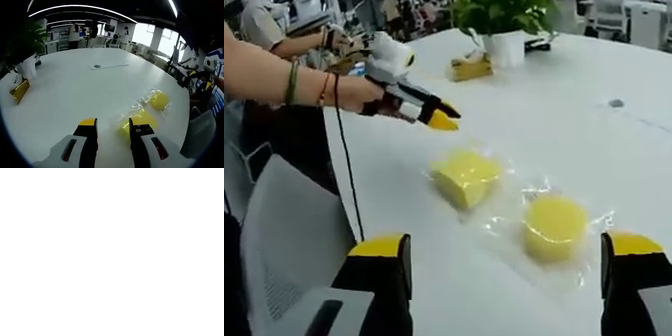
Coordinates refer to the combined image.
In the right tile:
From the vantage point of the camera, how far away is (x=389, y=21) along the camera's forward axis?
4972 millimetres

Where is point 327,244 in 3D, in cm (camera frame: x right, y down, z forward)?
(-20.1, 12.8, 35.6)

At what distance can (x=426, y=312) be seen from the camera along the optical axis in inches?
10.38

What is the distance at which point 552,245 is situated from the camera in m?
0.250

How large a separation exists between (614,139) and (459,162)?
29.0 cm

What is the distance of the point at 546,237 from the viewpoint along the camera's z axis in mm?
255

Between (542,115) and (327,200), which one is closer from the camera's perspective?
(327,200)

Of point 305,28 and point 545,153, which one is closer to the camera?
point 545,153

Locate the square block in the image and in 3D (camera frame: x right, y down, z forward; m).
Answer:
(464, 176), at (0.025, 0.013, 0.365)

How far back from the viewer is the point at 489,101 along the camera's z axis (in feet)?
2.029

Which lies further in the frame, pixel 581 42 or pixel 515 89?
pixel 581 42

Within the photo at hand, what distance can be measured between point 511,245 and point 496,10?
0.627 metres

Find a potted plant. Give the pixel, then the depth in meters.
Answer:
[502, 11], 0.613 meters

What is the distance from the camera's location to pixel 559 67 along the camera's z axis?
2.260 feet

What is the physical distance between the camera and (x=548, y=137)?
0.442 m

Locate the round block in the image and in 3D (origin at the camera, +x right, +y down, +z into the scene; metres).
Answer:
[555,226], at (0.119, 0.071, 0.259)

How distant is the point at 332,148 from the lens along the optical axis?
650 mm

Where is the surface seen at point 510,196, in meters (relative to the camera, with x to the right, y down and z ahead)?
(0.093, 0.045, 0.365)

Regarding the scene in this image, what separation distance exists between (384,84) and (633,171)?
426 mm

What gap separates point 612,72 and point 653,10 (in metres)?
2.543
